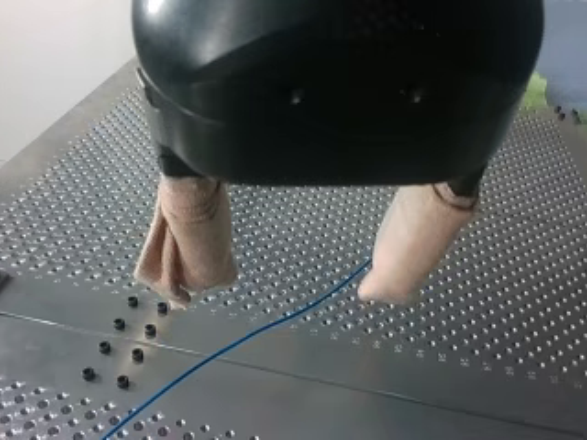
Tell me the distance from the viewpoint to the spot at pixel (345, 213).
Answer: Roughly 69.6 centimeters
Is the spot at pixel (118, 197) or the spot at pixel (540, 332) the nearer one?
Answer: The spot at pixel (540, 332)
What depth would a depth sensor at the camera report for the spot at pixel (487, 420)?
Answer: Roughly 46.1 centimeters
